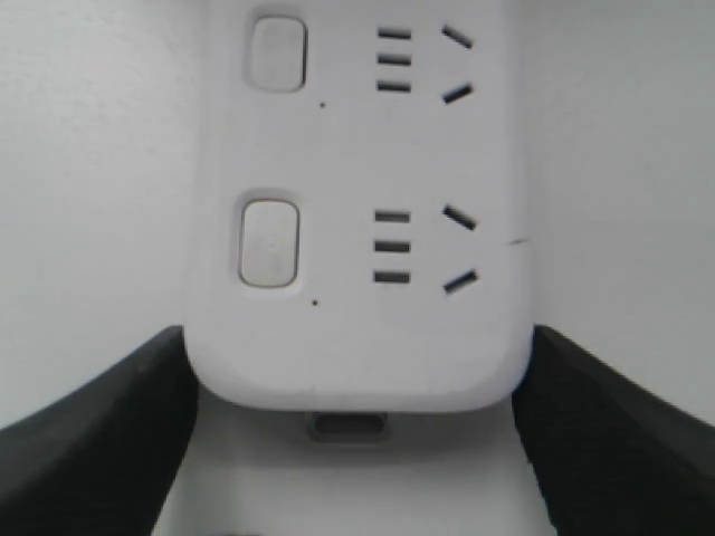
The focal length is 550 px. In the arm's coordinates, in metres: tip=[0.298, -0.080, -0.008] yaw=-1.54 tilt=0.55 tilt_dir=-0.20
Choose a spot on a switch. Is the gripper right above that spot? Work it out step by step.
Switch: at (269, 239)
Going straight down, the gripper lands at: (363, 389)
Offset right in the picture ~ -0.020 m
Offset up in the picture ~ 0.031 m
Picture right, in the arm's axes = (cos(yaw), sin(yaw)) = (cos(-1.54), sin(-1.54)) = (0.031, -1.000)
Picture up, in the arm's axes = (-sin(yaw), cos(yaw)) = (1.000, 0.031)
Move = offset right * picture right + offset up * picture up = -0.020 * (0.031, -1.000) + 0.031 * (1.000, 0.031) = (0.030, 0.021) m
Goal = tip + move = (0.298, -0.080) + (0.030, 0.021) = (0.328, -0.059) m
Length of the move = sqrt(0.030**2 + 0.021**2) = 0.037 m
Lined up (within 0.02 m)? 0.037 >= 0.02, so no
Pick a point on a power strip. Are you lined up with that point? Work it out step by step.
Power strip: at (359, 281)
Going straight down, the gripper lands at: (363, 389)
Offset right in the picture ~ -0.002 m
Offset up in the picture ~ 0.022 m
Picture right, in the arm's axes = (cos(yaw), sin(yaw)) = (cos(-1.54), sin(-1.54)) = (0.031, -1.000)
Picture up, in the arm's axes = (-sin(yaw), cos(yaw)) = (1.000, 0.031)
Move = offset right * picture right + offset up * picture up = -0.002 * (0.031, -1.000) + 0.022 * (1.000, 0.031) = (0.022, 0.003) m
Goal = tip + move = (0.298, -0.080) + (0.022, 0.003) = (0.320, -0.077) m
Length of the move = sqrt(0.022**2 + 0.003**2) = 0.022 m
Lined up (within 0.02 m)? 0.022 >= 0.02, so no
